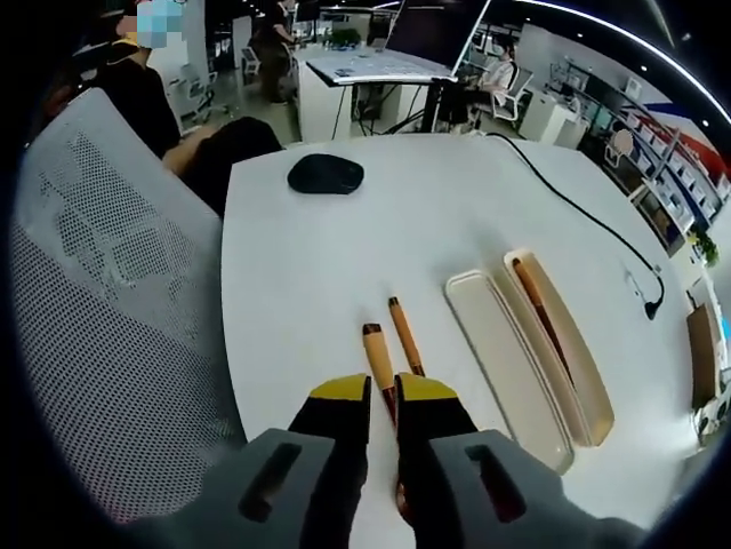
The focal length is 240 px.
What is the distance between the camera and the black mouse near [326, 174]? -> 28.0 centimeters
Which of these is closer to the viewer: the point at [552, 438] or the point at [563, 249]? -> The point at [552, 438]
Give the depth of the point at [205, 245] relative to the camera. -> 23.1 centimeters
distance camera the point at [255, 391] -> 15.7 centimeters
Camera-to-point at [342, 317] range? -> 20.3 centimeters
